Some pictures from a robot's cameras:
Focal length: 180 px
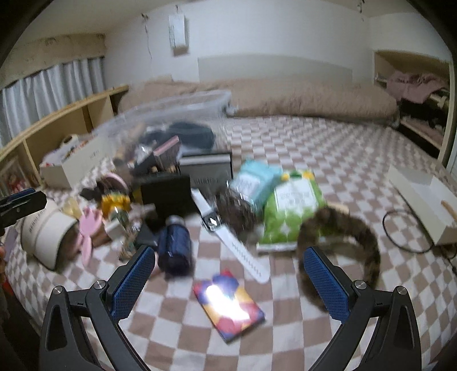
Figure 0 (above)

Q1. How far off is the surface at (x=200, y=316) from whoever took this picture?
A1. Around 19.6cm

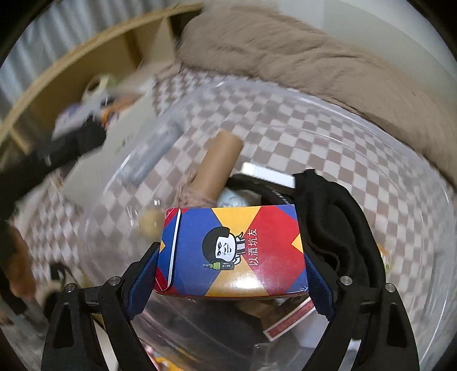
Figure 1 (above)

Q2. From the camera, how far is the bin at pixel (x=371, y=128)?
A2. Around 41.3cm

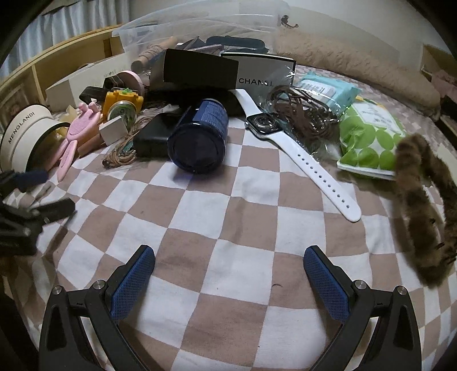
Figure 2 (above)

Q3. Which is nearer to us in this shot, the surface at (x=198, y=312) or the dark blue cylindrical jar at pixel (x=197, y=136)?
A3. The surface at (x=198, y=312)

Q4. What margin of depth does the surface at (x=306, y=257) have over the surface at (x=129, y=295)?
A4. Around 3.3cm

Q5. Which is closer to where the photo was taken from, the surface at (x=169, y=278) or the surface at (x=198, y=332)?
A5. The surface at (x=198, y=332)

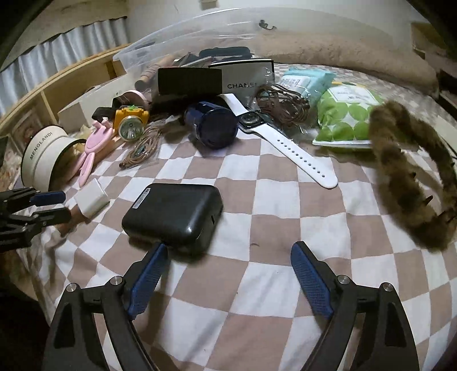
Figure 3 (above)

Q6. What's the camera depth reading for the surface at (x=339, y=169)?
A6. Around 15.4cm

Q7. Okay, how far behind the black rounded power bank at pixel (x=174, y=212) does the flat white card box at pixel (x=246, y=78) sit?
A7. Around 13.2cm

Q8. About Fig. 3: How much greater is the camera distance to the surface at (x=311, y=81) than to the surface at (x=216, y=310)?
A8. Around 10.2cm

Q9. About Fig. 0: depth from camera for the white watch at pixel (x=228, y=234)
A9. Around 30.8cm

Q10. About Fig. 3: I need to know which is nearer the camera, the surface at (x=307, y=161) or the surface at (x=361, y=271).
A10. The surface at (x=361, y=271)

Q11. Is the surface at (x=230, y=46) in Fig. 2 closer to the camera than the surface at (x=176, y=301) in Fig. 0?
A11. No

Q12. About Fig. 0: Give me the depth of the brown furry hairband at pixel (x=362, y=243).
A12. Around 21.1cm

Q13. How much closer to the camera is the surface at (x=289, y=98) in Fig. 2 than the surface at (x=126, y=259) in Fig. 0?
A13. 8.4cm

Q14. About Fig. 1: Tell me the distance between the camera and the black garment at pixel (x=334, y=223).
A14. Around 19.1cm

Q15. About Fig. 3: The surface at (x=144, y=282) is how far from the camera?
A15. Around 7.4cm

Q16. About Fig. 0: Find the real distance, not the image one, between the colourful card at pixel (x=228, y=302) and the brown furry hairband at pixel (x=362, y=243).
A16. Around 21.9cm

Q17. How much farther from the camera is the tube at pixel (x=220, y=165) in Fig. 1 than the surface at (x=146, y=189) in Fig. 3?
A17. 7.2cm

